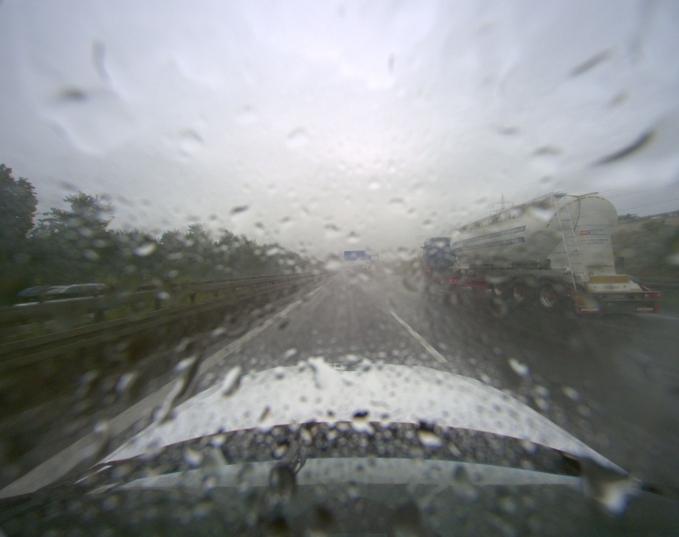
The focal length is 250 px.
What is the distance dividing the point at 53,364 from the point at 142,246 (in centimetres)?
4202

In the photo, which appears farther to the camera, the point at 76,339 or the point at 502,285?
the point at 502,285

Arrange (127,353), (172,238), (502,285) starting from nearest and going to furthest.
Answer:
(127,353) < (502,285) < (172,238)

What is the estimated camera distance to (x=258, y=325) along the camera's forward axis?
22.9 feet

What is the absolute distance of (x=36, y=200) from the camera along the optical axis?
78.9ft

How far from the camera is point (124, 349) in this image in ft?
15.0

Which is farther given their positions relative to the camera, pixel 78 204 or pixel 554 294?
pixel 78 204

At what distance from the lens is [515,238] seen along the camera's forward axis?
30.7 feet

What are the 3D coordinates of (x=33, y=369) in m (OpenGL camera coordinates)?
(-4.04, -1.31, -3.31)

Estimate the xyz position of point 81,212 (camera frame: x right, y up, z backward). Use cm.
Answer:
(-3173, 653, -3070)

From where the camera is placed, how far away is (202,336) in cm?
622

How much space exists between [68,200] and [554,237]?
152ft

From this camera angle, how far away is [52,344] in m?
3.47

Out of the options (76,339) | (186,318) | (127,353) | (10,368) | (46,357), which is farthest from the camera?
(186,318)

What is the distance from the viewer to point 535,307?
28.3ft

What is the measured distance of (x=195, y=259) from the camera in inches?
1940

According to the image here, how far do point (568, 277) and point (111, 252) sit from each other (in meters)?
41.9

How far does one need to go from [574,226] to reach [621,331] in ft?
9.46

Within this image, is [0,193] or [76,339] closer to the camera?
[76,339]

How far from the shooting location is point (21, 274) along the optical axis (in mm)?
22199

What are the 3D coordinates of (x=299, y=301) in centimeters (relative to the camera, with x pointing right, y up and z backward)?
(-215, -166, -1223)

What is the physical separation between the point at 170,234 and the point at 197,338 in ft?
167

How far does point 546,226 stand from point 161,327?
10895 millimetres
